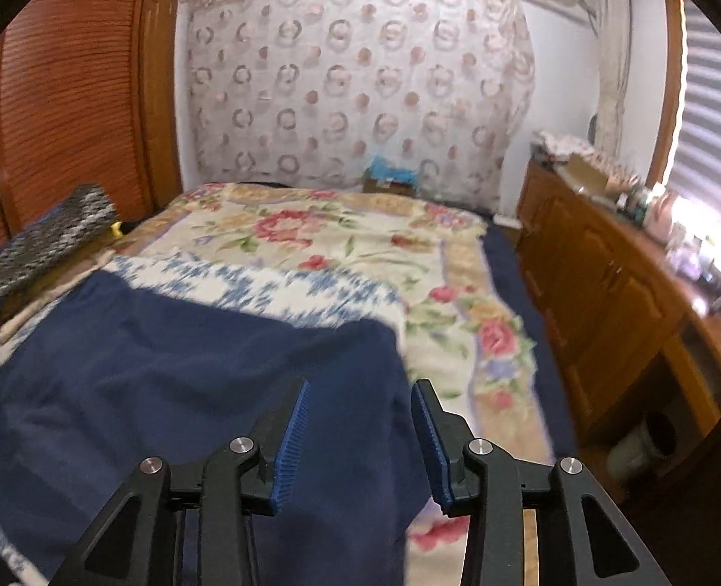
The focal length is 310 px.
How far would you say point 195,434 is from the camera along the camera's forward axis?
203 millimetres

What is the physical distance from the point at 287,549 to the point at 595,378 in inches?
50.68

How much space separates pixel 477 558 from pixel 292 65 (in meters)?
2.20

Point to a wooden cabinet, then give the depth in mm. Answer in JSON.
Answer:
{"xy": [622, 295], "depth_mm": 859}

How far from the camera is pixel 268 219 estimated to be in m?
1.16

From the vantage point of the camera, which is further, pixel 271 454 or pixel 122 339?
pixel 122 339

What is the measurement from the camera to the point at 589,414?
0.93 metres

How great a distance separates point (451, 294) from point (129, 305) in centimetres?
76.5

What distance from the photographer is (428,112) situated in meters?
1.69

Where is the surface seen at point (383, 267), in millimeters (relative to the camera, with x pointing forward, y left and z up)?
(933, -67, 76)

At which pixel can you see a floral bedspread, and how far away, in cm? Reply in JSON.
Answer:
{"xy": [318, 234], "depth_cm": 107.8}

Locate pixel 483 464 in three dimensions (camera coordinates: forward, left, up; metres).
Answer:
(0.066, -0.031, -0.043)

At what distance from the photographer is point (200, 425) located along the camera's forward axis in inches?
8.31

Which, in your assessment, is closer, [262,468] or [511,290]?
[262,468]

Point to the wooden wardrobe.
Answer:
[65, 98]

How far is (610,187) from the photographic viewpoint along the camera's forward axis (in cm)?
106.0

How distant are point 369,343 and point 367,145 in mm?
1889

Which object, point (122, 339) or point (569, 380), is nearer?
point (122, 339)

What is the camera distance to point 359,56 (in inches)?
59.96

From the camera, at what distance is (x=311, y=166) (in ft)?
6.51
